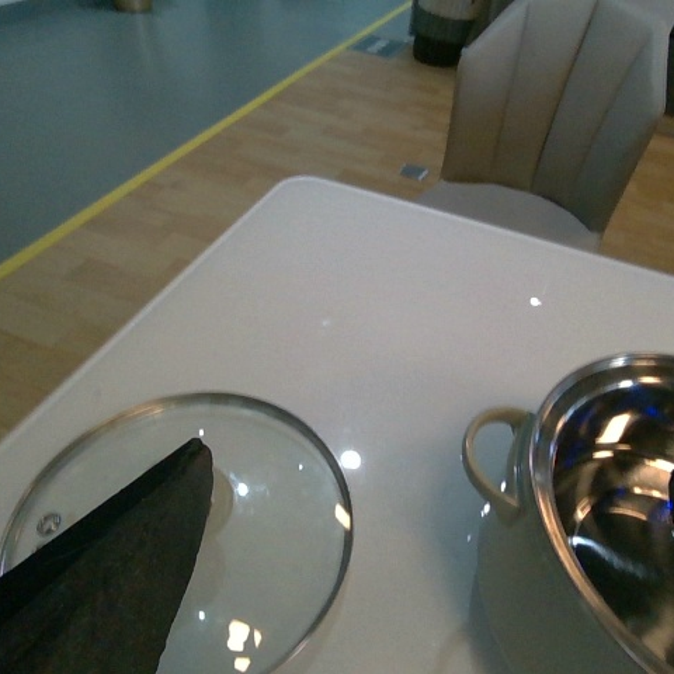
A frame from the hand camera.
Where is the pot at pixel (583, 579) relative to my fingertips, in my own frame? Reply in plain English. About 86 mm right, 163 mm down and 99 mm forward.
How much approach distance remains between the fingertips and the lid at pixel (271, 562)? Reply in plain English. Looks like 183 mm.
L/R offset to the lid at pixel (271, 562) from the tips? Reply in plain English. Just about 89 mm left.
